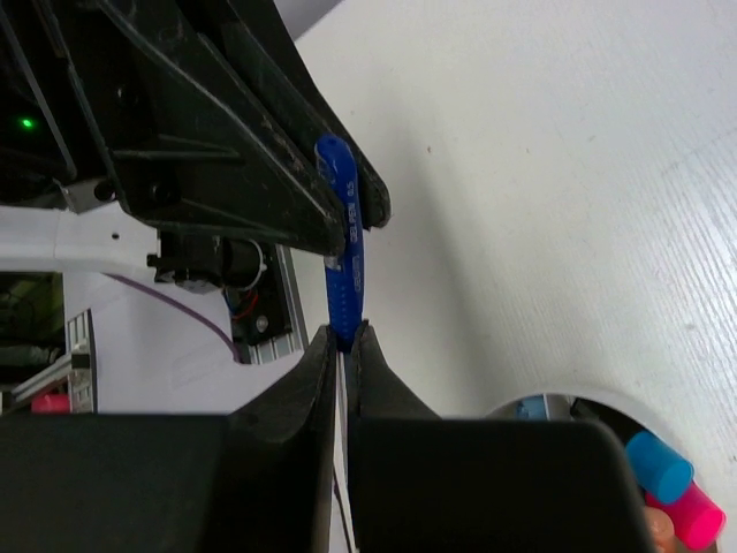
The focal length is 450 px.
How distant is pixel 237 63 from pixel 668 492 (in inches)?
10.73

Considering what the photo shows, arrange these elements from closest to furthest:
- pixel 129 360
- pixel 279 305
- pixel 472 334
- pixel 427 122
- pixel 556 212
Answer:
pixel 556 212
pixel 472 334
pixel 427 122
pixel 279 305
pixel 129 360

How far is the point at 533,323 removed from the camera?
0.385 metres

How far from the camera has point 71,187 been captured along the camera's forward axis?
0.144 meters

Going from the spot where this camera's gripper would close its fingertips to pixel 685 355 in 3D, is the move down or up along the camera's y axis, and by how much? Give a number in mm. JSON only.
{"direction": "down", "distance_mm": 36}

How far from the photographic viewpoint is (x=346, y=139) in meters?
0.124

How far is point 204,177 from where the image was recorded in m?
0.137

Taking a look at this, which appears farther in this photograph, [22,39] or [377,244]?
[377,244]

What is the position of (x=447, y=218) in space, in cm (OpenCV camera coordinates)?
(7.7, -6.4, 44.4)

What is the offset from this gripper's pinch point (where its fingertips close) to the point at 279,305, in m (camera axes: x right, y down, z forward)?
(-0.101, 0.011, 0.394)

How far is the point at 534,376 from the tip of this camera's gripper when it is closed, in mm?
279

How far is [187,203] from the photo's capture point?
0.148 meters

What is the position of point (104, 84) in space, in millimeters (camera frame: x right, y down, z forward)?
(-75, -56, 127)

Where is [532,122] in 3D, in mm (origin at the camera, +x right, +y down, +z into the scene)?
(149, -146, 407)

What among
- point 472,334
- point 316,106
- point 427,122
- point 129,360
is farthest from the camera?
point 129,360

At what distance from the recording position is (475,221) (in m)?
0.427

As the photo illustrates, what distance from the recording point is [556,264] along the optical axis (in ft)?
1.249

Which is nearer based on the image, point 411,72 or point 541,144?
point 541,144

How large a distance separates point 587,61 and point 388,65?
0.215 m

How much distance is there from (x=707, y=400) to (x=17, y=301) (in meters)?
3.580

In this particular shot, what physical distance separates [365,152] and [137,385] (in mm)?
525

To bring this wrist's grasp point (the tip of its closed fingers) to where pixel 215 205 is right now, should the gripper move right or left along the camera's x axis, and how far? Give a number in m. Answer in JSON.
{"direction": "left", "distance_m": 0.042}

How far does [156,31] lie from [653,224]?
0.358m

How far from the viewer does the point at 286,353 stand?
1.779 feet

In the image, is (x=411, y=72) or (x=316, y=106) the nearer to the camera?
(x=316, y=106)

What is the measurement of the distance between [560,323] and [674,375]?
87 mm

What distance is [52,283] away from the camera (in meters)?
2.653
